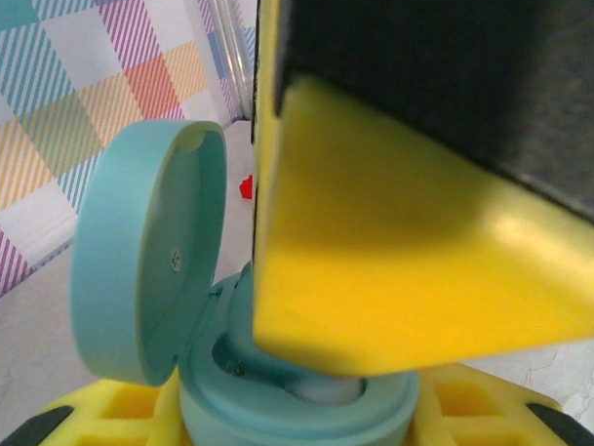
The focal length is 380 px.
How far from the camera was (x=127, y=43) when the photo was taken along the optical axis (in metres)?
0.581

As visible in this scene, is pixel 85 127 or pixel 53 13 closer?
pixel 53 13

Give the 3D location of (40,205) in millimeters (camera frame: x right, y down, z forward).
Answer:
(-340, -23, 501)

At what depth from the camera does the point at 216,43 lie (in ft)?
2.478

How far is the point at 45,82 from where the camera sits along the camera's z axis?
1.590 ft

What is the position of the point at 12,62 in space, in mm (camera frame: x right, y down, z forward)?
(-340, -191, 450)

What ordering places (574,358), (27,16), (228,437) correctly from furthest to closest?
1. (27,16)
2. (574,358)
3. (228,437)

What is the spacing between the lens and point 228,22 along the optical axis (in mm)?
734

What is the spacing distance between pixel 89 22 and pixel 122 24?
55mm

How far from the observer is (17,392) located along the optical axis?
0.341 m

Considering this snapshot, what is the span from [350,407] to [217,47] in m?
0.818

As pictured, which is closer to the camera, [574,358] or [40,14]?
[574,358]

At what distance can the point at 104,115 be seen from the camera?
0.565 meters

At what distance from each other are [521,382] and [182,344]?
0.300 meters

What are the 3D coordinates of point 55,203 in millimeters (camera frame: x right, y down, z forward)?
(-330, -27, 517)

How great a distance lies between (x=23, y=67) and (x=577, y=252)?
593 millimetres

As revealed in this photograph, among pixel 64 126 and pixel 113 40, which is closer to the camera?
pixel 64 126

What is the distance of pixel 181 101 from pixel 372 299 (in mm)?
737

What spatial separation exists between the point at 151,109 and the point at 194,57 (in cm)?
15.0

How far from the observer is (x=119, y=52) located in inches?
22.51

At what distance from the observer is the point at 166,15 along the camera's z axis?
638 mm

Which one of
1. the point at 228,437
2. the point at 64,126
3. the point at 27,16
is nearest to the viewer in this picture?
the point at 228,437

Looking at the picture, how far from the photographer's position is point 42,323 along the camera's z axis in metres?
0.406
